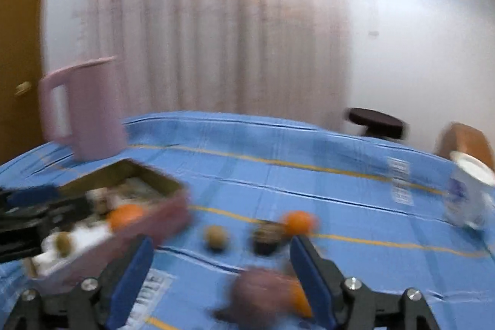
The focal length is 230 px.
**To slide the tray near (152, 226) to the nearest side edge of the photo, which way should it move, left or right?**
left

**Using a heat-style depth colormap where near is light and far is dark, would the purple fruit near (261, 297) or the tan ball be the lighter patch? Answer the tan ball or the purple fruit near (261, 297).**
the purple fruit

